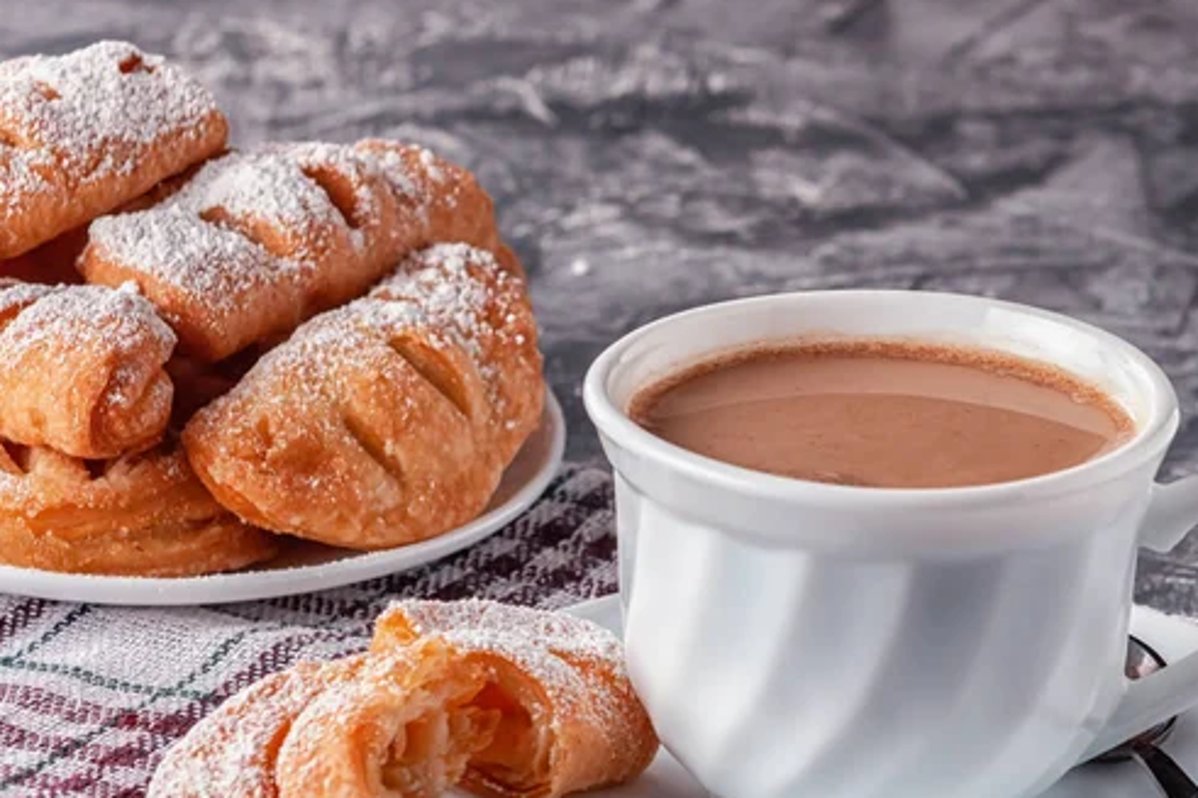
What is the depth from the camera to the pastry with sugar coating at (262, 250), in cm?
79.9
